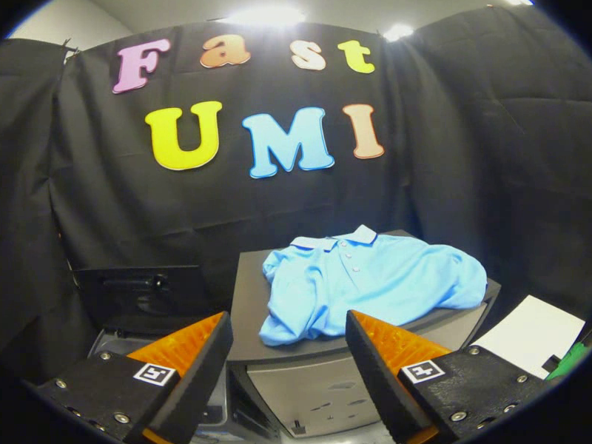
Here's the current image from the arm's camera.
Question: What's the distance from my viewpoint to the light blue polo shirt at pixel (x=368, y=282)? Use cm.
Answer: About 30.2 centimeters.

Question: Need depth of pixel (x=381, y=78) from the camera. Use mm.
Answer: About 992 millimeters.

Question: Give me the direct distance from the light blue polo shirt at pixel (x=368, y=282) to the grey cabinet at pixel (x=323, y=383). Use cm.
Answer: About 16.5 centimeters.

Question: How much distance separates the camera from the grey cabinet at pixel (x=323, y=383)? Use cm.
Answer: About 23.4 centimeters.

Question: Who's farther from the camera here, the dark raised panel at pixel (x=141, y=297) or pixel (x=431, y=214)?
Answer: Pixel (x=431, y=214).

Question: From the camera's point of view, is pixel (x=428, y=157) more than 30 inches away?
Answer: Yes.

